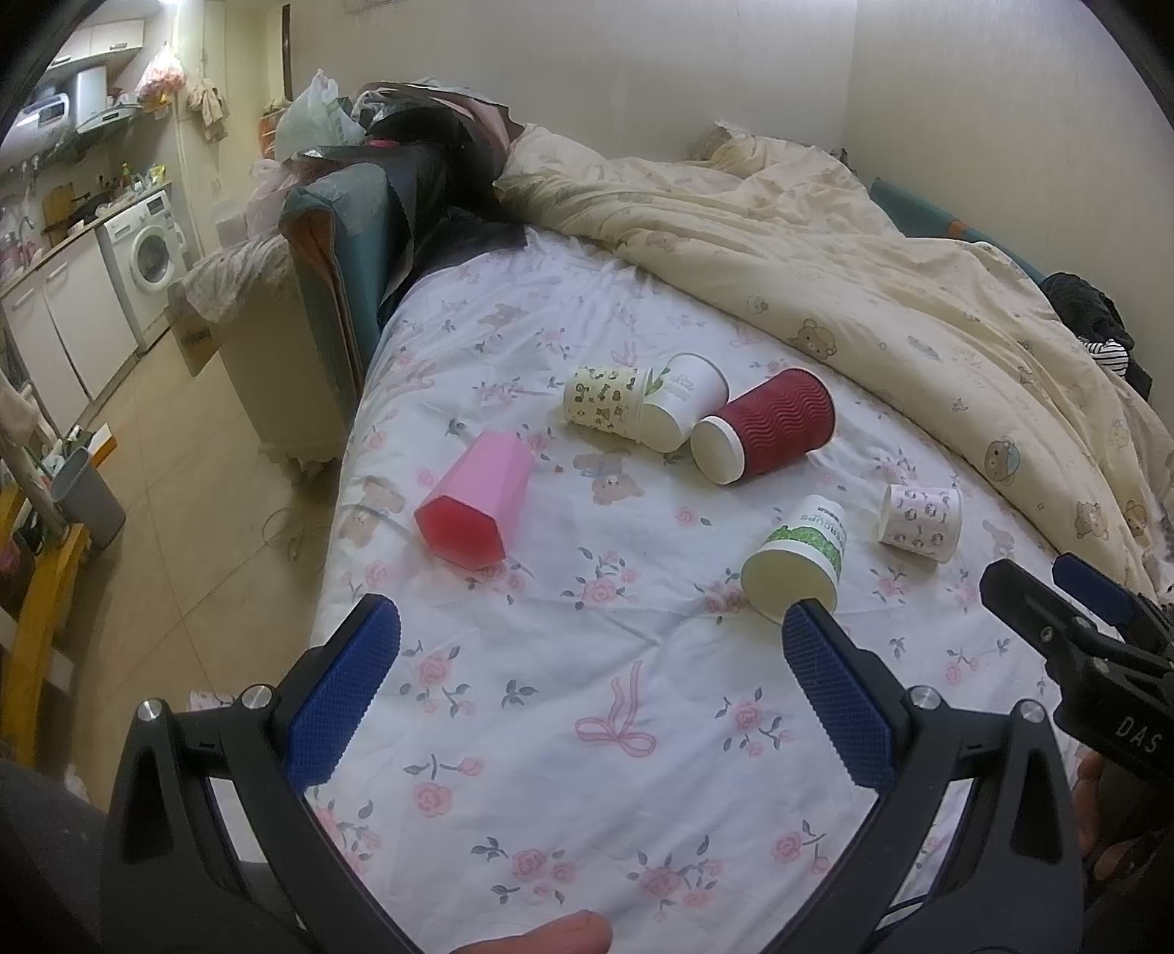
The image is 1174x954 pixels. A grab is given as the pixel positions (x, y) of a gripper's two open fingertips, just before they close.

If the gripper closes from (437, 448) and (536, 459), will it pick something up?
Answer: No

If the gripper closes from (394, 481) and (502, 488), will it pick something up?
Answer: No

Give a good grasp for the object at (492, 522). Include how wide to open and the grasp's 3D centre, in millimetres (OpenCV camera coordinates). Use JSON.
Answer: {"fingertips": [[429, 487], [539, 499]], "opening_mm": 84, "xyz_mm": [-78, 16, 324]}

